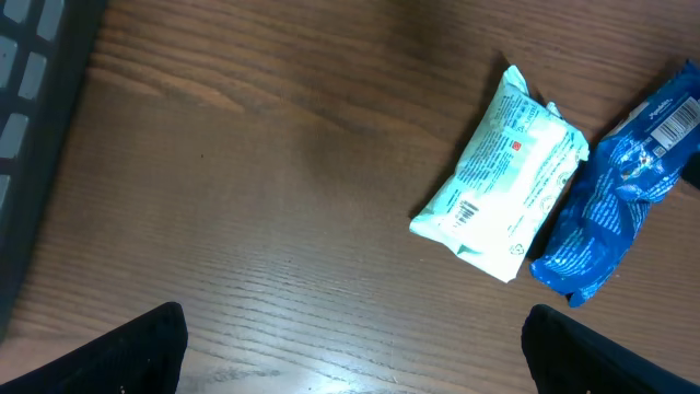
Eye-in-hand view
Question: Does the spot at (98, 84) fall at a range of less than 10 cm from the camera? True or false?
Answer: false

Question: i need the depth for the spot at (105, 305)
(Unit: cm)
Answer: 25.5 cm

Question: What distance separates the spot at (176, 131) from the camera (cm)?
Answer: 25.8 cm

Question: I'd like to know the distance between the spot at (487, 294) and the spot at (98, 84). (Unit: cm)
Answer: 32.5 cm

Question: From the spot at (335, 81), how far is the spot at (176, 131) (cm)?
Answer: 12.2 cm

